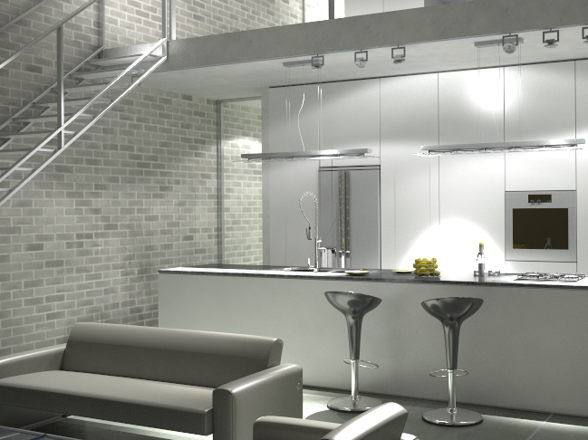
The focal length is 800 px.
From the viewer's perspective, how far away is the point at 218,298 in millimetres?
7519

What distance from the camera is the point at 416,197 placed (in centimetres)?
853

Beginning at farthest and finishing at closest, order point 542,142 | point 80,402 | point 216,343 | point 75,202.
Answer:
point 75,202, point 542,142, point 216,343, point 80,402

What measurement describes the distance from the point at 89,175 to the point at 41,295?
1382mm

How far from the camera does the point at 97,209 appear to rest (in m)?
8.71

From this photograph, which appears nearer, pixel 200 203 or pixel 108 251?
pixel 108 251

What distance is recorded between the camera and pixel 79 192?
27.8ft

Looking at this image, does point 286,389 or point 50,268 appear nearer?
point 286,389

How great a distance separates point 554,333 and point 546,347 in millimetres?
119

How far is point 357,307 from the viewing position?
20.3ft

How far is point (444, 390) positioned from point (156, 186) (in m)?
4.57

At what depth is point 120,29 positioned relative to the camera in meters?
9.01

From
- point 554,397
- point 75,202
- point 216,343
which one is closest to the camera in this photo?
point 216,343

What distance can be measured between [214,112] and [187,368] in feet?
18.3

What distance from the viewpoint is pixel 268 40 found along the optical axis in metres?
7.66

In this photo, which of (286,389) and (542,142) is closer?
(286,389)

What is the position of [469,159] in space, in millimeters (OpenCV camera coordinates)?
(1816, -623, 8232)

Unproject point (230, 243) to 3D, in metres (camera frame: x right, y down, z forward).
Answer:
(-0.83, 0.30, 10.53)

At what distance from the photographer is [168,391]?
202 inches

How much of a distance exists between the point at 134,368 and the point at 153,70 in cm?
348

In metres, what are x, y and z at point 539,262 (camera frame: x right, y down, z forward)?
(2.43, 0.42, 7.89)

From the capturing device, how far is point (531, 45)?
706 cm

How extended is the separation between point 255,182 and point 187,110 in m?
1.25
